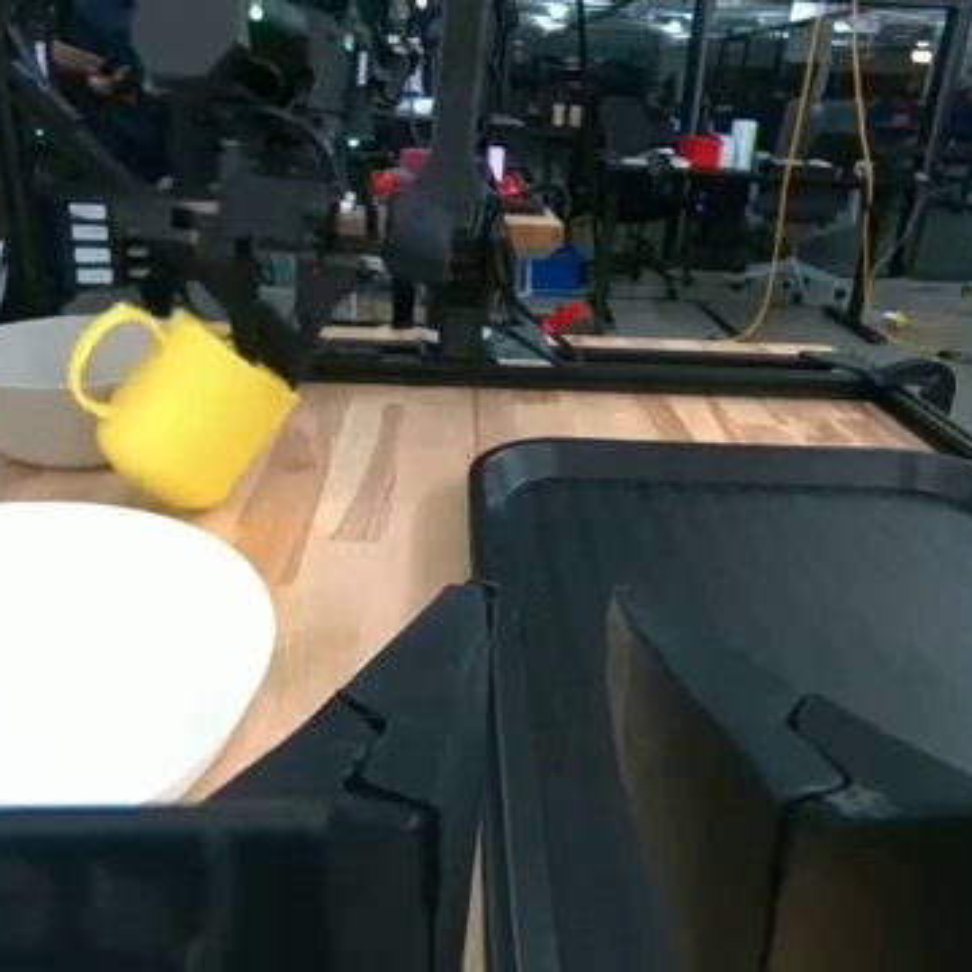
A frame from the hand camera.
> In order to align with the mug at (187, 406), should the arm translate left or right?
left
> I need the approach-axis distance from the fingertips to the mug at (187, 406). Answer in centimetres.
roughly 36 centimetres
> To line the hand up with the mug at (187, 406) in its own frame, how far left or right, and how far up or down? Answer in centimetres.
17 centimetres left, 7 centimetres down
